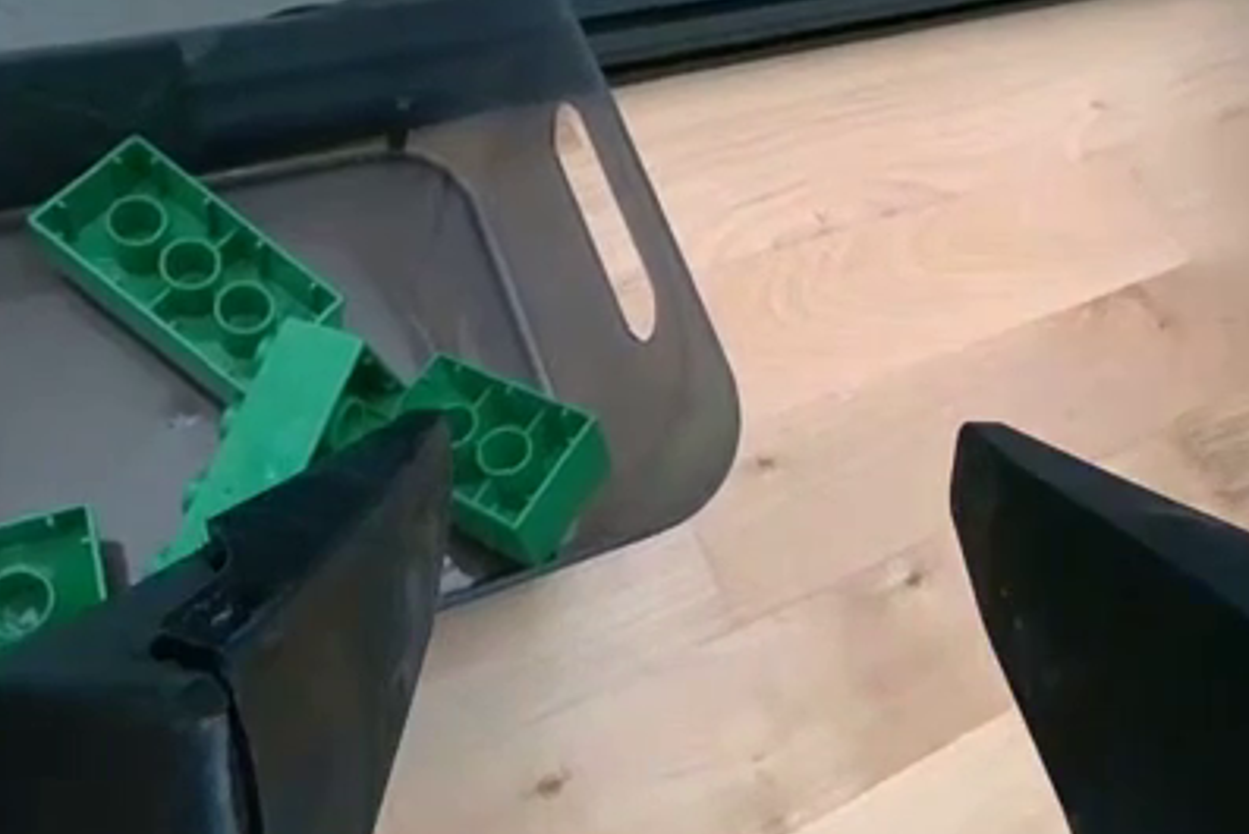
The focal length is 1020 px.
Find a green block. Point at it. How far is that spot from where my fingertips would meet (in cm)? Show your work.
Where the fingertips would meet: at (712, 479), depth ~ 11.0 cm
Green block: at (146, 237), depth ~ 24.7 cm
Forward = object depth - fingertip depth = 24.7 - 11.0 = 13.7 cm
Right of the fingertips ~ -12.5 cm
Down from the fingertips ~ -3.5 cm
Straight-line distance = sqrt(forward**2 + right**2 + down**2) = sqrt(13.7**2 + (-12.5)**2 + (-3.5)**2) = 18.9 cm
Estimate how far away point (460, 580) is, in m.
0.246
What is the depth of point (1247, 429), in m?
0.335
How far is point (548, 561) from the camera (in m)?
0.237
